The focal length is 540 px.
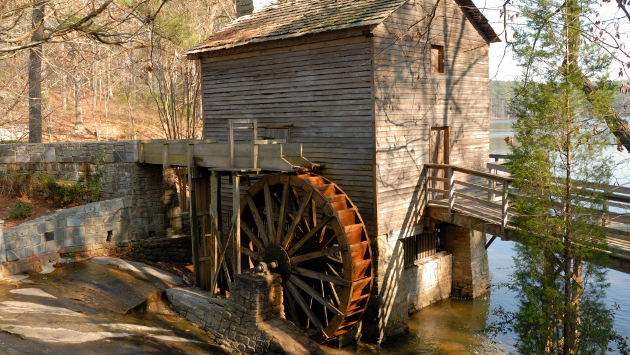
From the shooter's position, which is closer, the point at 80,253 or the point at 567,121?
the point at 567,121

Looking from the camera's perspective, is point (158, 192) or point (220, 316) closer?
point (220, 316)

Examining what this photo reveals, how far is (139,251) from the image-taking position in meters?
13.8

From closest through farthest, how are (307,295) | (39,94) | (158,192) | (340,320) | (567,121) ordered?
(567,121) < (340,320) < (307,295) < (158,192) < (39,94)

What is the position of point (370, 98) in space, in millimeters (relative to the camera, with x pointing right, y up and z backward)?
(1086, 1525, -10532)

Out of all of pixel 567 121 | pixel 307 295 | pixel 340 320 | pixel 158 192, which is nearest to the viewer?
pixel 567 121

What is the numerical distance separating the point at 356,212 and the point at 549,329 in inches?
152

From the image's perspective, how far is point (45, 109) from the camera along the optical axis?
2587 centimetres

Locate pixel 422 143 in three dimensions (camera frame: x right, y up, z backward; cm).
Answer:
(230, 73, -1166)

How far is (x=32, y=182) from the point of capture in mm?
15583

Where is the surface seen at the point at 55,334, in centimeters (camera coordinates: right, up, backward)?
(-415, -251, -880)

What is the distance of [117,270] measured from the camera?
12.3 meters

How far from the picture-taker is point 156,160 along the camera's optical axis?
13462 mm

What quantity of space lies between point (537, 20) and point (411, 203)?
4.76 m

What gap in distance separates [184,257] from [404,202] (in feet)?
21.2

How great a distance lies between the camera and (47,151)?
15.6 metres

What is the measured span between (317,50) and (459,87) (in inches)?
145

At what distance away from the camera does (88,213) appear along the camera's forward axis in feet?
42.9

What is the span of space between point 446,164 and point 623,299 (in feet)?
21.3

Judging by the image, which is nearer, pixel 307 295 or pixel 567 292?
pixel 567 292

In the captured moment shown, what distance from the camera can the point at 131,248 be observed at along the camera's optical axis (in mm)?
13744

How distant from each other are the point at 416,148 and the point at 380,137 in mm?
1264

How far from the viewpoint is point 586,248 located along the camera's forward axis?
7.72 metres
